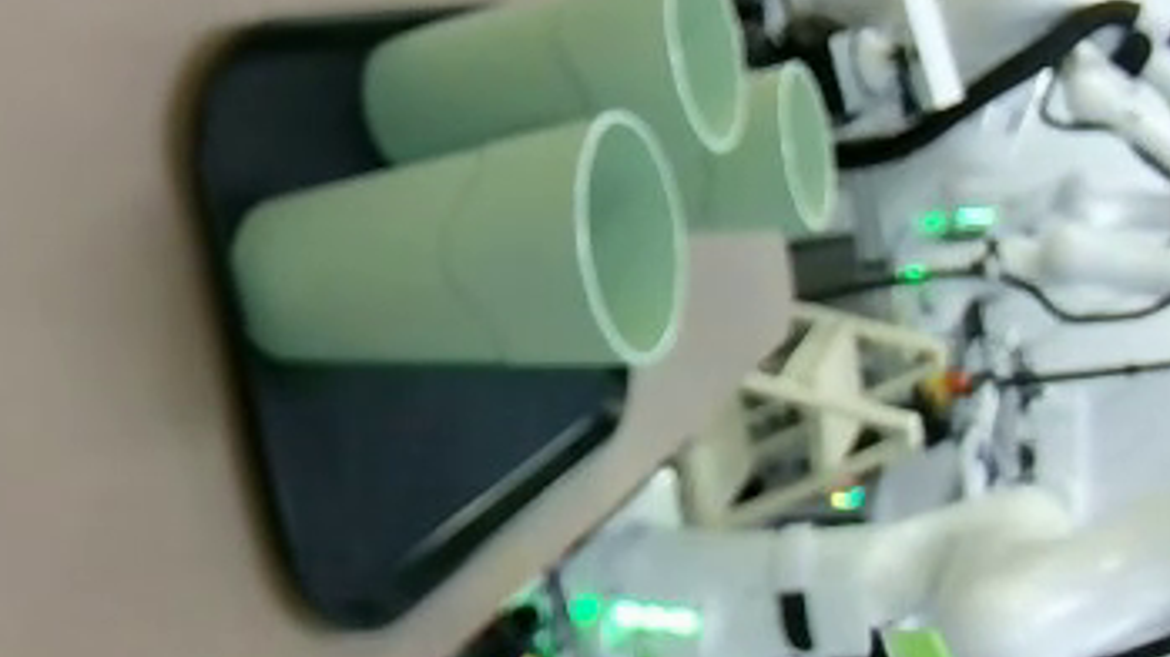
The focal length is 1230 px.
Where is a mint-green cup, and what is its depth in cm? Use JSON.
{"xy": [528, 249], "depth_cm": 39.0}
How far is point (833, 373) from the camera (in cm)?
214.6
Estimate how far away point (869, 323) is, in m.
2.248
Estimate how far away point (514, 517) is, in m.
0.625
